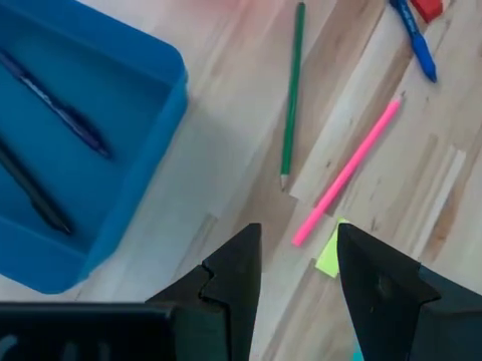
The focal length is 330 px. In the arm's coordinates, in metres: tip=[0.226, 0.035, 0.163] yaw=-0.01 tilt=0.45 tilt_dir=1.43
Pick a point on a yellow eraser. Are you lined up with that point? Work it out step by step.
Yellow eraser: pixel (328, 253)
Spot straight below the gripper: (274, 224)
Gap right in the image ≈ 0.047 m
Gap up in the image ≈ -0.026 m
Image right, in the arm's axes = (cos(yaw), sin(yaw)) = (cos(-0.01), sin(-0.01)) = (1.000, -0.010)
Image up, in the arm's axes = (-sin(yaw), cos(yaw)) = (0.010, 1.000)
Move = gap right · image right + gap up · image up = 0.047 · (1.000, -0.010) + (-0.026) · (0.010, 1.000) = (0.047, -0.026) m
Goal = tip + move = (0.226, 0.035) + (0.047, -0.026) = (0.273, 0.009) m
Distance to move = √(0.047² + (-0.026)²) = 0.054 m
Lined up (within 0.02 m)? 0.054 ≥ 0.02, so no
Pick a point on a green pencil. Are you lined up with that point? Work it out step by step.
Green pencil: pixel (292, 92)
Spot straight below the gripper: (274, 224)
Gap right in the image ≈ 0.016 m
Gap up in the image ≈ 0.119 m
Image right, in the arm's axes = (cos(yaw), sin(yaw)) = (cos(-0.01), sin(-0.01)) = (1.000, -0.010)
Image up, in the arm's axes = (-sin(yaw), cos(yaw)) = (0.010, 1.000)
Move = gap right · image right + gap up · image up = 0.016 · (1.000, -0.010) + 0.119 · (0.010, 1.000) = (0.017, 0.119) m
Goal = tip + move = (0.226, 0.035) + (0.017, 0.119) = (0.243, 0.154) m
Distance to move = √(0.017² + 0.119²) = 0.120 m
Lined up (within 0.02 m)? 0.120 ≥ 0.02, so no
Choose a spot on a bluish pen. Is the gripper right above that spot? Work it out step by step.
Bluish pen: pixel (50, 100)
Spot straight below the gripper: (274, 224)
Gap right in the image ≈ -0.191 m
Gap up in the image ≈ 0.106 m
Image right, in the arm's axes = (cos(yaw), sin(yaw)) = (cos(-0.01), sin(-0.01)) = (1.000, -0.010)
Image up, in the arm's axes = (-sin(yaw), cos(yaw)) = (0.010, 1.000)
Move = gap right · image right + gap up · image up = -0.191 · (1.000, -0.010) + 0.106 · (0.010, 1.000) = (-0.190, 0.108) m
Goal = tip + move = (0.226, 0.035) + (-0.190, 0.108) = (0.036, 0.143) m
Distance to move = √((-0.190)² + 0.108²) = 0.219 m
Lined up (within 0.02 m)? 0.219 ≥ 0.02, so no
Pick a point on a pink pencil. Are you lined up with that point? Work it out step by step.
Pink pencil: pixel (348, 170)
Spot straight below the gripper: (274, 224)
Gap right in the image ≈ 0.066 m
Gap up in the image ≈ 0.048 m
Image right, in the arm's axes = (cos(yaw), sin(yaw)) = (cos(-0.01), sin(-0.01)) = (1.000, -0.010)
Image up, in the arm's axes = (-sin(yaw), cos(yaw)) = (0.010, 1.000)
Move = gap right · image right + gap up · image up = 0.066 · (1.000, -0.010) + 0.048 · (0.010, 1.000) = (0.066, 0.047) m
Goal = tip + move = (0.226, 0.035) + (0.066, 0.047) = (0.292, 0.082) m
Distance to move = √(0.066² + 0.047²) = 0.081 m
Lined up (within 0.02 m)? 0.081 ≥ 0.02, so no
